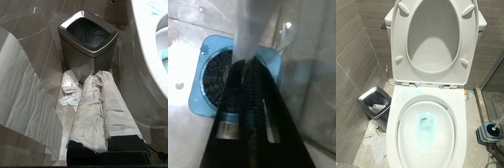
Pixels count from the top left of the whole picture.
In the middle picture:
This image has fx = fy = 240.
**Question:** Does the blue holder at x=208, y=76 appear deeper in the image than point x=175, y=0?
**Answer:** no

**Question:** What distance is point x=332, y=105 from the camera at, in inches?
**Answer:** 19.2 in

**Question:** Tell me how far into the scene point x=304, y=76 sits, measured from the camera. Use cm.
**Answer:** 47.7 cm

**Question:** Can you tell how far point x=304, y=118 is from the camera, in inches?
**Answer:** 18.9 in

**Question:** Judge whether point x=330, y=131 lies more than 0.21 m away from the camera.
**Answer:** yes

